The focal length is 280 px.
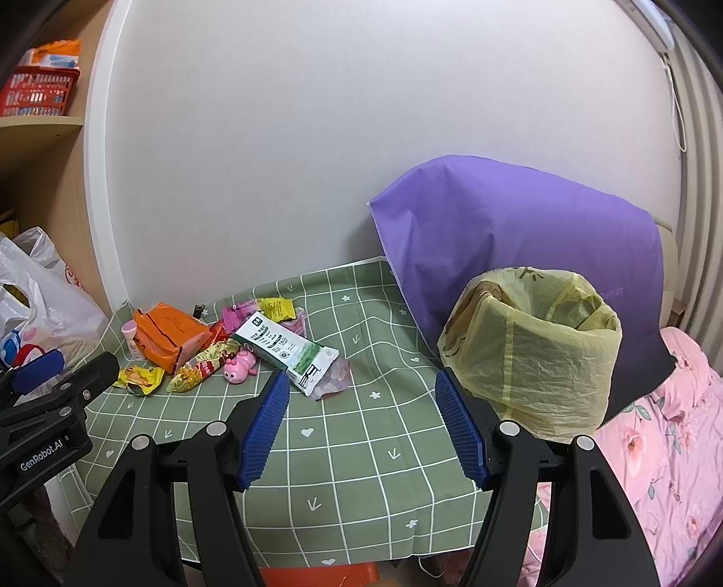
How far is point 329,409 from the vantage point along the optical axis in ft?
1.103

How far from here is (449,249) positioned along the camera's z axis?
0.444 metres

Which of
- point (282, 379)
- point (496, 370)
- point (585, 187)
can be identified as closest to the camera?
point (282, 379)

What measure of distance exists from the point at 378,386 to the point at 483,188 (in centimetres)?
36.6

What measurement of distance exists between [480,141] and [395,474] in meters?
0.584

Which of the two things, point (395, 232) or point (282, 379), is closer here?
point (282, 379)

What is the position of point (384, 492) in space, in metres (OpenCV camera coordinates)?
(0.023, 0.186, 0.230)

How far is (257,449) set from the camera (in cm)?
7.4

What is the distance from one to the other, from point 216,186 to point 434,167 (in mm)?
384

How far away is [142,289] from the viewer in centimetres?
45.5

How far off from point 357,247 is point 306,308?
0.148 m

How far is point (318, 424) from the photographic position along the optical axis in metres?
0.314

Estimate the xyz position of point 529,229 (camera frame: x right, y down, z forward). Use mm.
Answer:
(293, -131, 414)

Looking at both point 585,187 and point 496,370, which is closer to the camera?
point 496,370

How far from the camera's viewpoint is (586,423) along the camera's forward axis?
0.699 feet

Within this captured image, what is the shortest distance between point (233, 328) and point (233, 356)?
0.056 m

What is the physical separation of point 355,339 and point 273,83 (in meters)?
0.461

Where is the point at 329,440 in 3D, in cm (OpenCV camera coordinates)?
(-3.7, 15.6, 29.2)

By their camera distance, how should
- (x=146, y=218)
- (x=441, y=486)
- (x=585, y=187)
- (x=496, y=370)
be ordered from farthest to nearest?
1. (x=585, y=187)
2. (x=146, y=218)
3. (x=496, y=370)
4. (x=441, y=486)

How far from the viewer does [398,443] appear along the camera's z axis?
287mm

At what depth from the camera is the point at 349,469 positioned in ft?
0.841

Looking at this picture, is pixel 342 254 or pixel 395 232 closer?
pixel 395 232

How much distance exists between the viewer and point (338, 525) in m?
0.200
